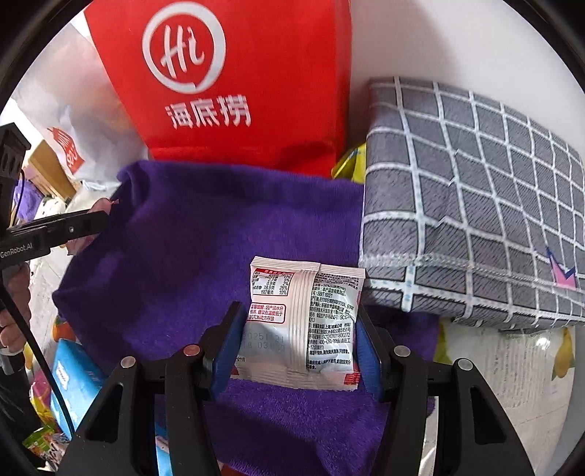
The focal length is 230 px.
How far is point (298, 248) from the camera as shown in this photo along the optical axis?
0.178 metres

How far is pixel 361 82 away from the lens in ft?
0.629

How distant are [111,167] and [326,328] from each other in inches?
13.14

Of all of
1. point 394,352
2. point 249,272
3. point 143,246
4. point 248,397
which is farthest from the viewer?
point 143,246

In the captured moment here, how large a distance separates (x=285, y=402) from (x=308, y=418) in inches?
0.75

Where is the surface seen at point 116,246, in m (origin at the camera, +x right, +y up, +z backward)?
(-0.209, 0.003, -0.199)

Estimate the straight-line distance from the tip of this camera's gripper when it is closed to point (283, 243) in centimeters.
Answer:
6.8

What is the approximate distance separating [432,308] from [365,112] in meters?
0.209

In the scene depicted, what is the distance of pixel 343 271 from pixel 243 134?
0.455 ft

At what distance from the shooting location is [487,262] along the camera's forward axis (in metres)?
0.109

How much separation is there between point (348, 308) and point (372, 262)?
0.038m

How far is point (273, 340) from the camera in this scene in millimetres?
94

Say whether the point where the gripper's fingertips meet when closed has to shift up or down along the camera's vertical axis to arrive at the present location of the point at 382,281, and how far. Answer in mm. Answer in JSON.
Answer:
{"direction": "up", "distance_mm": 19}

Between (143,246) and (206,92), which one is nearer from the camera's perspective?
(206,92)

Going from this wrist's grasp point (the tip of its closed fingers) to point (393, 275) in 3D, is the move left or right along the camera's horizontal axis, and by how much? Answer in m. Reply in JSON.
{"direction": "right", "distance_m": 0.052}

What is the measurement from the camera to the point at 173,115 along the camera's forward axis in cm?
16.3

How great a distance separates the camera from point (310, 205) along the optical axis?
0.183 m

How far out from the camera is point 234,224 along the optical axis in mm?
196

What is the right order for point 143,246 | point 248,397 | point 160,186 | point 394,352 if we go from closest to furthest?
point 394,352 → point 248,397 → point 143,246 → point 160,186

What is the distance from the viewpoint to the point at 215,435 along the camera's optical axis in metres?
0.102

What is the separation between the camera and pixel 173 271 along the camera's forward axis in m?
0.180

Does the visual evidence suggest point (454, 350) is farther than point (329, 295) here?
Yes

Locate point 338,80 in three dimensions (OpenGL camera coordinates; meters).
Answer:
(0.028, 0.113, -0.118)

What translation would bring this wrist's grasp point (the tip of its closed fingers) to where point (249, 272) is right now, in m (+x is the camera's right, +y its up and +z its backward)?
(-0.038, 0.018, -0.042)

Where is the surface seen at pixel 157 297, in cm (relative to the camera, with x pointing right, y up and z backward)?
(-12.2, -4.3, -16.8)

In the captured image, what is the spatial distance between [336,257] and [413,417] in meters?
0.131

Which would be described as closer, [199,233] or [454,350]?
[454,350]
